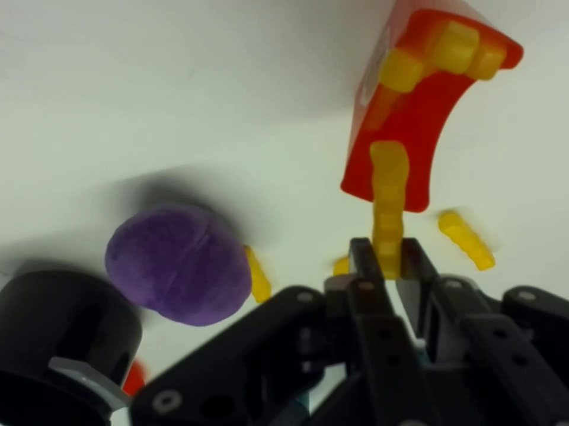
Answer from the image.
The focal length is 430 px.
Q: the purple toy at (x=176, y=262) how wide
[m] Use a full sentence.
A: A gripper closing on the purple toy at (x=176, y=262) needs an opening of about 0.09 m.
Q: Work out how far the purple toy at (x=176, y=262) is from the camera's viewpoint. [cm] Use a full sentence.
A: From where the picture was taken, the purple toy at (x=176, y=262) is about 24 cm away.
